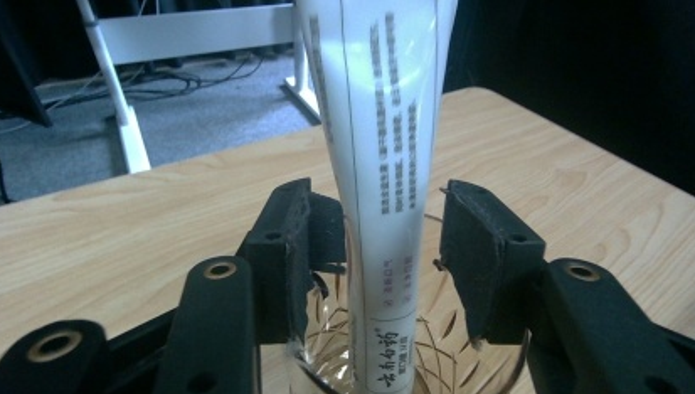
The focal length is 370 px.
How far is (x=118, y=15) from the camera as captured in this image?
4.951ft

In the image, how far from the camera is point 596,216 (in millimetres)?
309

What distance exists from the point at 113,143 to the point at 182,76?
0.596 m

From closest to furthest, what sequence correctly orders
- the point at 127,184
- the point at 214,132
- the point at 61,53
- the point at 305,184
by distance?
1. the point at 305,184
2. the point at 127,184
3. the point at 214,132
4. the point at 61,53

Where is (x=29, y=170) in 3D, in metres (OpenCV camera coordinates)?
(-1.078, -0.088, 1.221)

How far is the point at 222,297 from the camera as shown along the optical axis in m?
0.063

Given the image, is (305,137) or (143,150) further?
(143,150)

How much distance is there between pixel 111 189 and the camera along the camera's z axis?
289 mm

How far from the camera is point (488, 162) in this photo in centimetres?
35.8

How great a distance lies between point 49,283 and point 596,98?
1.289m

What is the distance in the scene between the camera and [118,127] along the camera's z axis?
4.596 ft

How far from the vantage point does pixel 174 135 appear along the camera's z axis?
1417 millimetres

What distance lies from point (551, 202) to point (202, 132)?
1.389 metres

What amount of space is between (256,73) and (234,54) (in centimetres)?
21.7

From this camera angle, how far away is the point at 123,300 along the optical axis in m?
0.217

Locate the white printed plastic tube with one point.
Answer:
[379, 149]

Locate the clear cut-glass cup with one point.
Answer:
(325, 367)

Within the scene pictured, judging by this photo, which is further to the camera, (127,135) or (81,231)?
(127,135)

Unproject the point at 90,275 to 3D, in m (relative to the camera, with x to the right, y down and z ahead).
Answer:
(-0.163, 0.050, 0.228)
